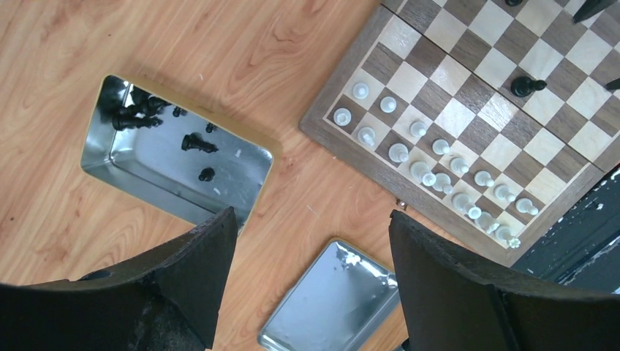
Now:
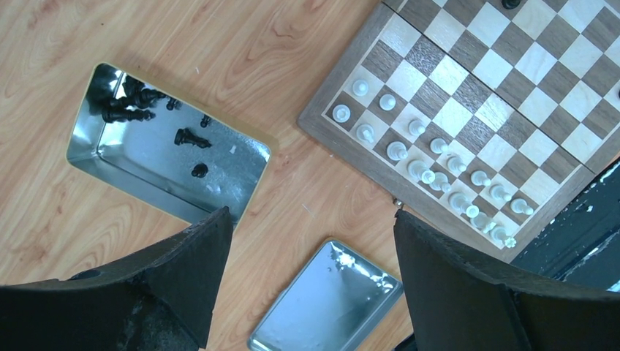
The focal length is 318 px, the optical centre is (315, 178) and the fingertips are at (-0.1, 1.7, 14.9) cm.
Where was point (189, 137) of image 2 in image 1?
[196, 143]
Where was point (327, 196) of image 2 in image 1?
[331, 197]
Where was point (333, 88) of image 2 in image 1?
[333, 92]
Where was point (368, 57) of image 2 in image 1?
[368, 60]
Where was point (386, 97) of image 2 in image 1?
[387, 100]
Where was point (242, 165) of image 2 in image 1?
[247, 168]
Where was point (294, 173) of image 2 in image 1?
[298, 175]
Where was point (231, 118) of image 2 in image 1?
[235, 123]
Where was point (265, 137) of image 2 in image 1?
[268, 142]
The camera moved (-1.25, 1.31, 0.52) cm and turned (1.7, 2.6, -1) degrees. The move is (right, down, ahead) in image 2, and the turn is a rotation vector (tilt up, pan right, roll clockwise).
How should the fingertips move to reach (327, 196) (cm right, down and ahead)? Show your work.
Same point in image 1: (331, 197)
Lens distortion: small
With the camera's turn undone = (331, 197) rotated by (-1.7, -2.6, 1) degrees = (316, 207)
Parallax in x = 316 - 327 = -11 px
Pixels from centre = 316 - 315 = 1 px
Depth = (focal length · move right - pixels from centre · move ahead) / parallax = (318 · (-1.25) - 1 · 0.52) / (-11) = (-397.5 - 0.52) / (-11) = -398.02 / (-11) = 36.2 cm
Right of the camera = (x - centre x) · depth / focal length = (327 - 315) · 36.2 / 318 = 1.4 cm
Down from the camera = (y - centre y) · depth / focal length = (196 - 178) · 36.2 / 318 = 2.0 cm
From the fingertips = (right, down, depth) - fingertips = (1.4, 2.0, 36.2) - (-0.1, 1.7, 14.9) = (1.5, 0.3, 21.3) cm
Is that point where the fingertips would close? no
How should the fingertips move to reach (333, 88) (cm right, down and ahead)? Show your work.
Same point in image 1: (333, 92)
Lens distortion: small
With the camera's turn undone = (333, 92) rotated by (-1.7, -2.6, 1) degrees = (320, 102)
Parallax in y = 102 - 88 = 14 px
Pixels from centre = 102 - 178 = -76 px
Depth = (focal length · move down - pixels from centre · move ahead) / parallax = (318 · 1.31 - (-76) · 0.52) / 14 = (416.58 - (-39.52)) / 14 = 456.1 / 14 = 32.6 cm
Right of the camera = (x - centre x) · depth / focal length = (333 - 315) · 32.6 / 318 = 1.8 cm
Down from the camera = (y - centre y) · depth / focal length = (88 - 178) · 32.6 / 318 = -9.2 cm
From the fingertips = (right, down, depth) - fingertips = (1.8, -9.2, 32.6) - (-0.1, 1.7, 14.9) = (1.9, -10.9, 17.7) cm
Is that point where the fingertips would close? no
